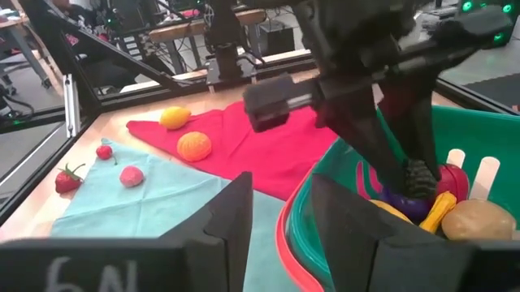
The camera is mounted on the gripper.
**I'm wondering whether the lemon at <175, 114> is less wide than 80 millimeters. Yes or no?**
Yes

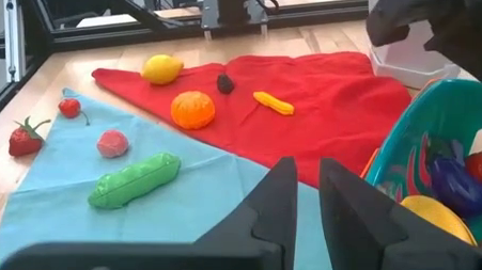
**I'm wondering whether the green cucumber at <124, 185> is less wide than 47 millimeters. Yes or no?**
Yes

